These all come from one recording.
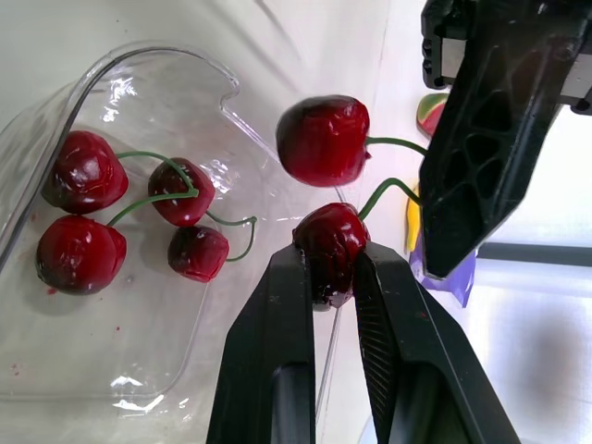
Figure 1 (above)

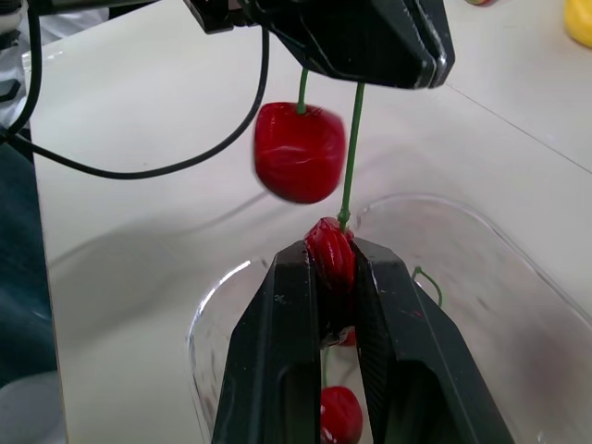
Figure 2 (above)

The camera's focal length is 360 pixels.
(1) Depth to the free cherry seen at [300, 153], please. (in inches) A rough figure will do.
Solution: 4 inches
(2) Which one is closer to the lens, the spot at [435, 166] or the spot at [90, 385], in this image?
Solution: the spot at [90, 385]
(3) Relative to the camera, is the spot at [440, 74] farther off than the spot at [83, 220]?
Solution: nope
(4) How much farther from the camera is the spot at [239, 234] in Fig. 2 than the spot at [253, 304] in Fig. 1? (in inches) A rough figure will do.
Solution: 8 inches
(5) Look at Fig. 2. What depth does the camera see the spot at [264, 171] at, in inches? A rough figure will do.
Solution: 4 inches
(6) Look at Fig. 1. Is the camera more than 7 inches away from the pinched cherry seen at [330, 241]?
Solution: nope
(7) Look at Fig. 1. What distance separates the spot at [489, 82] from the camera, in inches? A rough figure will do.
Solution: 4 inches
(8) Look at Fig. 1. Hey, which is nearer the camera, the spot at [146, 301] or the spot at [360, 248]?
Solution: the spot at [360, 248]
